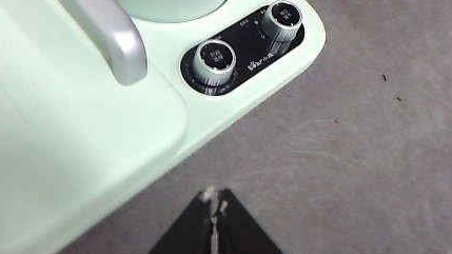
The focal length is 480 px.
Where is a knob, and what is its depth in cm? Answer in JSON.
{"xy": [214, 59], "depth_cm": 37.9}
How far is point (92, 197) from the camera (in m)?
0.296
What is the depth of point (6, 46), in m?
0.331
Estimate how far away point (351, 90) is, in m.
0.495
